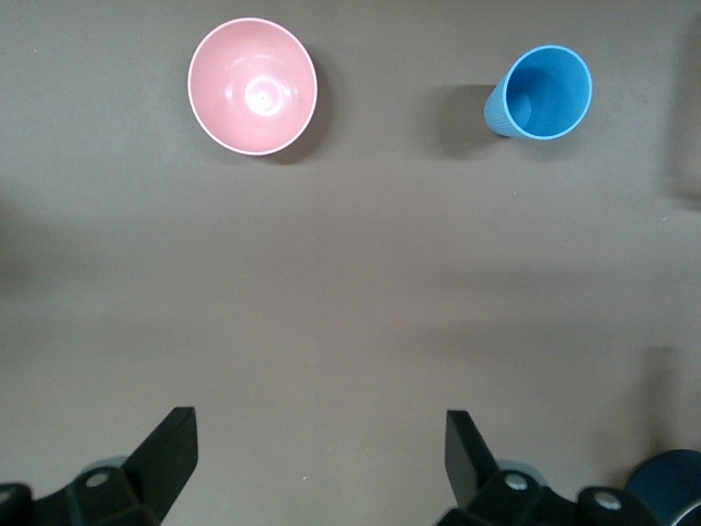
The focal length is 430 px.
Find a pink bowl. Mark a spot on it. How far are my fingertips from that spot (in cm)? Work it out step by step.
Where the fingertips would meet: at (325, 419), depth ≈ 16.4 cm
Pink bowl: at (252, 77), depth ≈ 47.3 cm
Ahead = object depth - fingertip depth = 47.3 - 16.4 = 30.9 cm
Right of the fingertips ≈ -10.2 cm
Down from the fingertips ≈ -27.0 cm
Distance = √(ahead² + right² + down²) = √(30.9² + (-10.2)² + (-27.0)²) = 42.3 cm
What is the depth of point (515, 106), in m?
0.485
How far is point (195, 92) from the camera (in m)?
0.444
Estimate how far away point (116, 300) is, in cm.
53.9
